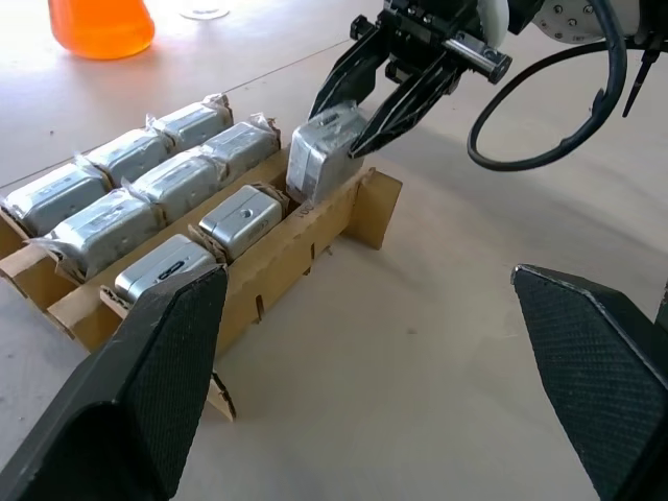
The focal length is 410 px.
Prompt: Please tell me whether the point at (284,175) or the point at (414,86) is farther from the camera.
Response: the point at (284,175)

Prompt: Where along the depth axis is the point at (361,297), counting from the camera? Round it.
Response: 23 cm

Prompt: Who's closer to the camera, the point at (573,362) or the point at (442,22)?
Response: the point at (573,362)

